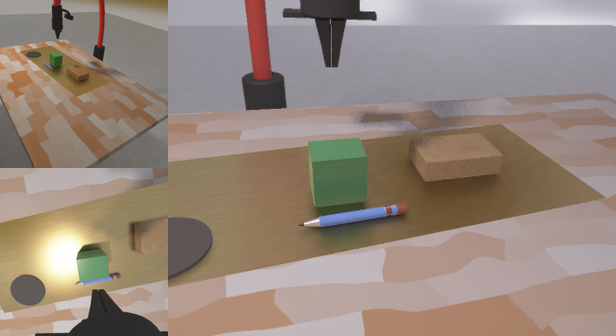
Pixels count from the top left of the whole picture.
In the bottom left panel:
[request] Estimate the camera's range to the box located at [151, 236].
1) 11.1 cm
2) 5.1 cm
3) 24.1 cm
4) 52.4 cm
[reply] 3
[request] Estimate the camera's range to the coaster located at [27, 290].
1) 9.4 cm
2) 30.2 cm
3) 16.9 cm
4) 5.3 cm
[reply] 2
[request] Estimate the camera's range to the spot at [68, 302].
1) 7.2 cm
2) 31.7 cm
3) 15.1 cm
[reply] 2
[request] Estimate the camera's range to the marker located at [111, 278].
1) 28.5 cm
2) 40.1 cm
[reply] 1
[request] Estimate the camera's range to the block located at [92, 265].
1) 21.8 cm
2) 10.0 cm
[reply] 1
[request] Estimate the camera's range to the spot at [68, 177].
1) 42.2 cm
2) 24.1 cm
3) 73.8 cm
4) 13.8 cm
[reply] 2
